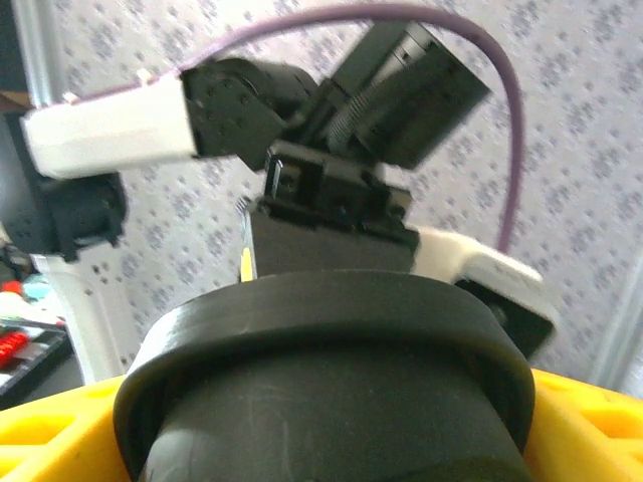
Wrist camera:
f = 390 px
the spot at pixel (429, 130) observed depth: 19.8 centimetres
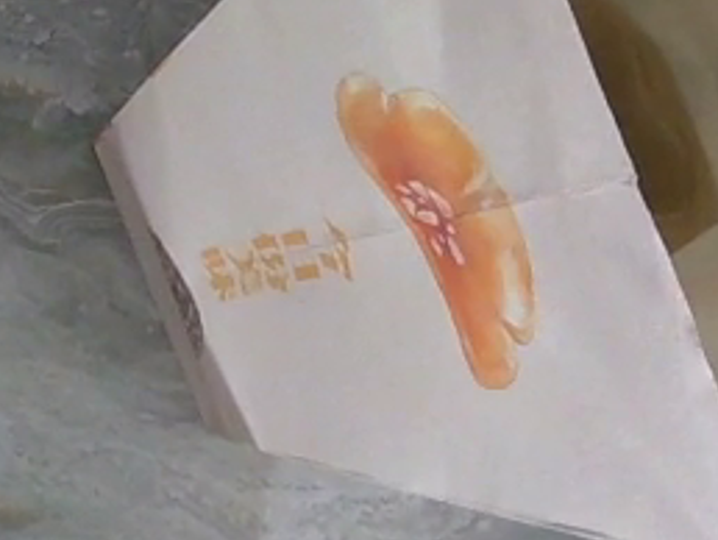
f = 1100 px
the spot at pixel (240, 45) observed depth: 22.3 centimetres
